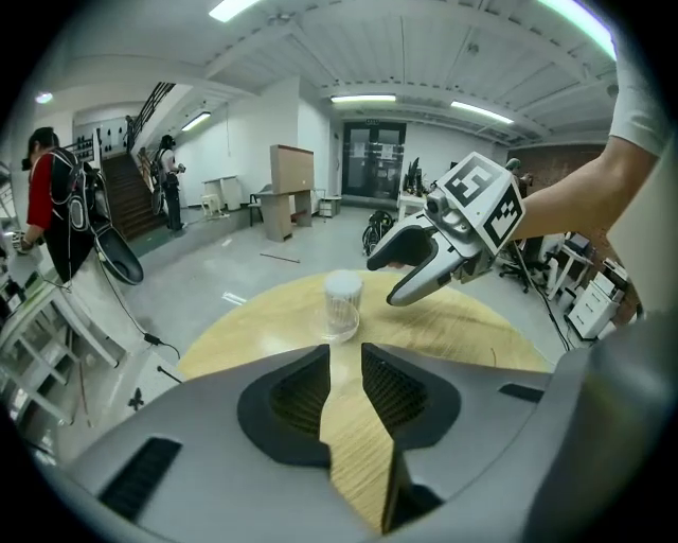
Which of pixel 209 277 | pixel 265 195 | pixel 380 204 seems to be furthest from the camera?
pixel 380 204

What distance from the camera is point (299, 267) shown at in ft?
5.826

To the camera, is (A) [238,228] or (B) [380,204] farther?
(B) [380,204]

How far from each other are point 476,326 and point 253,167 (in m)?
3.972

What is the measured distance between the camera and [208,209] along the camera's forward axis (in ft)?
9.552

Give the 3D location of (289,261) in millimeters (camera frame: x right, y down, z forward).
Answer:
(-593, -87, 1872)

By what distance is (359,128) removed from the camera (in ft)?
12.420

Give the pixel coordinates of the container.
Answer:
[343,303]

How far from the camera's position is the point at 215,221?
95.40 inches

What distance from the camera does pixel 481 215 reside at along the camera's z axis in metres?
0.107

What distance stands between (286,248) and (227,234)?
1432 millimetres

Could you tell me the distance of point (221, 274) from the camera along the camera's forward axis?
1574mm

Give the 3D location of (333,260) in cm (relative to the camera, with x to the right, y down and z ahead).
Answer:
(-7.1, -10.2, 194.8)

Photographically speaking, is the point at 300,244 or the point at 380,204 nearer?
the point at 300,244

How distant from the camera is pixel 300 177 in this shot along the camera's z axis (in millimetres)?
2180

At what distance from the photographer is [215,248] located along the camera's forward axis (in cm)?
208.8

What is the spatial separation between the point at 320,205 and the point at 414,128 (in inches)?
136.47

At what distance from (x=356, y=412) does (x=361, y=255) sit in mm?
2000
